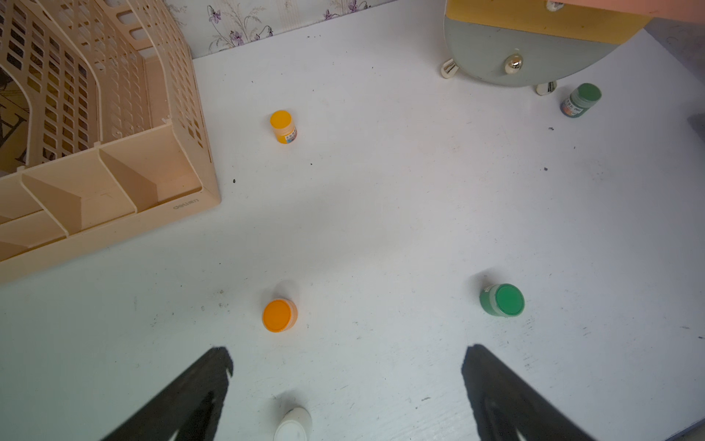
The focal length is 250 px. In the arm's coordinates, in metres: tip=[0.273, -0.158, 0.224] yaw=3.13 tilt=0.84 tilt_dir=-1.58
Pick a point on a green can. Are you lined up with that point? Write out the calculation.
Green can: at (500, 297)
Going straight down, the gripper lands at: (349, 331)
Error right in the picture ≈ 0.168 m
Error up in the picture ≈ 0.033 m
Picture right, in the arm's axes = (cos(yaw), sin(yaw)) = (cos(3.13), sin(3.13)) = (-1.000, 0.012)
Picture up, in the arm's axes = (-sin(yaw), cos(yaw)) = (-0.012, -1.000)
Move = error right · picture right + error up · picture up = 0.168 · (-1.000, 0.012) + 0.033 · (-0.012, -1.000) = (-0.168, -0.031) m
Target = tip + move = (0.273, -0.158) + (-0.168, -0.031) = (0.105, -0.189) m
Length of the move = √((-0.168)² + (-0.031)²) = 0.171 m
Lined up (within 0.02 m)? 0.171 ≥ 0.02, so no
